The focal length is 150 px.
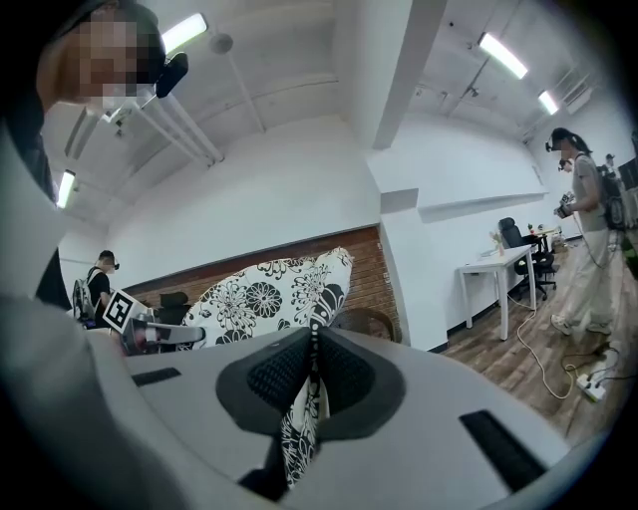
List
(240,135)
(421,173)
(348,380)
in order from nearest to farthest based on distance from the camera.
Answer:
(348,380), (421,173), (240,135)

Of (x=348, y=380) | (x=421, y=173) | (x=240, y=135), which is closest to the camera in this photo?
(x=348, y=380)

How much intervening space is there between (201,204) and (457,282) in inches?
41.44

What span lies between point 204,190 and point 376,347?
2.717ft

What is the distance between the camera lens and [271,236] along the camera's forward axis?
0.510m

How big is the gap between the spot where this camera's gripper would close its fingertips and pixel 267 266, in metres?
0.255

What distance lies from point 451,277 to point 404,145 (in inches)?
19.35

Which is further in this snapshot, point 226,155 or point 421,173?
point 226,155

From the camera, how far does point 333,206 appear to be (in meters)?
0.508

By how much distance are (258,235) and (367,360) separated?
1.722 feet

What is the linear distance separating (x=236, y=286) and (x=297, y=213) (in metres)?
0.317

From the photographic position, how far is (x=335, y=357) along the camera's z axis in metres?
0.082

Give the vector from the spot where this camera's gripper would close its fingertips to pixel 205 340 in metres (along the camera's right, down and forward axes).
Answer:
(-0.220, 0.123, 0.132)

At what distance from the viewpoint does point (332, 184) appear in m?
0.521

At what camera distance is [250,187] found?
21.63 inches

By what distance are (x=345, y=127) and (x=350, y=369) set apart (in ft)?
2.592

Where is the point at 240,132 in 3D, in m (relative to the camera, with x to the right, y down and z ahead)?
(-0.373, -0.582, 0.565)

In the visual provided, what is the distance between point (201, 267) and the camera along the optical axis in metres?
0.514

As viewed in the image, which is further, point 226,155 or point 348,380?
point 226,155

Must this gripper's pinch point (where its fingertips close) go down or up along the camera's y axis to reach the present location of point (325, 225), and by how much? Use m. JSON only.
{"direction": "up", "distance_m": 0.146}

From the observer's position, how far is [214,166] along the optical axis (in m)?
0.594

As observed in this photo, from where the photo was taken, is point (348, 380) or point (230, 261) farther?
point (230, 261)

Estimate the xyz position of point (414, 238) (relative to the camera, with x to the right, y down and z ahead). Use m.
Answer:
(0.286, -0.044, 0.404)

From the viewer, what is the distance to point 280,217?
1.704 feet

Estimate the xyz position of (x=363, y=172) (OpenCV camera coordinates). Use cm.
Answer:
(17.1, -30.4, 51.6)

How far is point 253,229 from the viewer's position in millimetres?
522

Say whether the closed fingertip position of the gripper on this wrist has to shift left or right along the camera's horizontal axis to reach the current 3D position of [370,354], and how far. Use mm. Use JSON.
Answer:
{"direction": "right", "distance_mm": 34}
